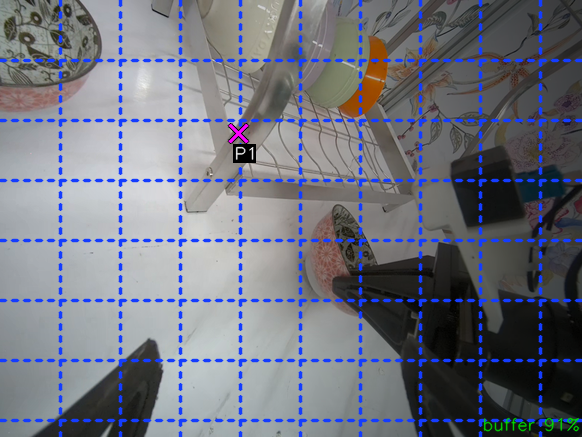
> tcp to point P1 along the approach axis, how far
10.3 cm ahead.
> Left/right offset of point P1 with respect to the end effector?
For point P1: 2.6 cm to the left.
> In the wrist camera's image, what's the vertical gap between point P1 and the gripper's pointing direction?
Looks like 5.9 cm up.
